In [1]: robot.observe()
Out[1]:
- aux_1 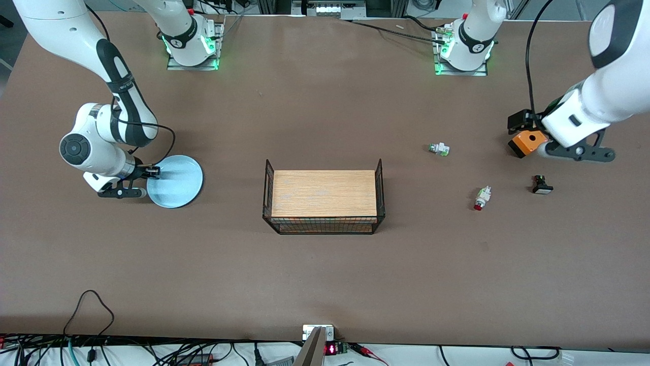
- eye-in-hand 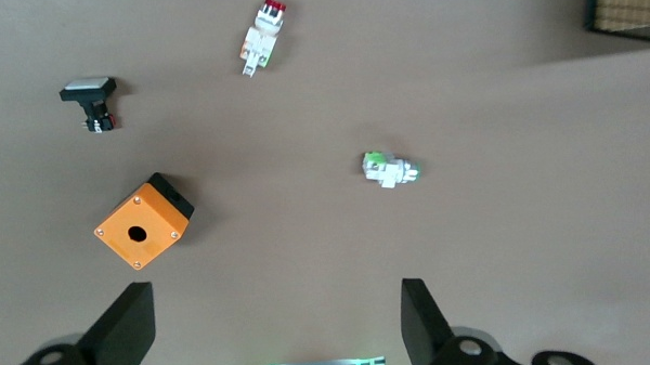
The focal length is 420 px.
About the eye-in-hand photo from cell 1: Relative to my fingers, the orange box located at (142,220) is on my left.
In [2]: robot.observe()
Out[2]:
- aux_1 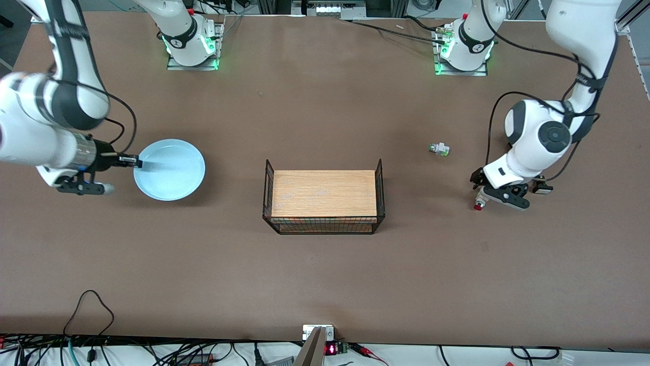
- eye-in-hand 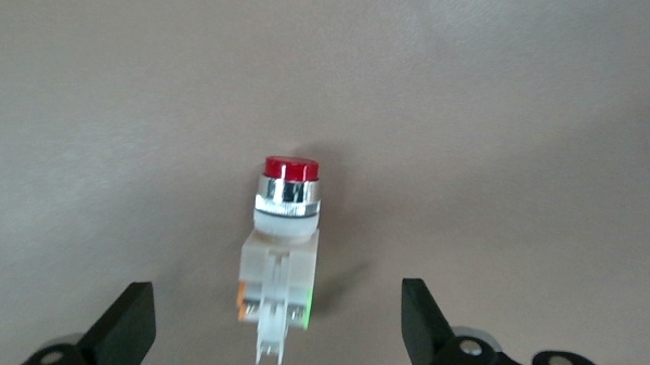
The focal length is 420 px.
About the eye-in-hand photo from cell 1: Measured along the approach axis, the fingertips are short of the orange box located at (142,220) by 0.305 metres.
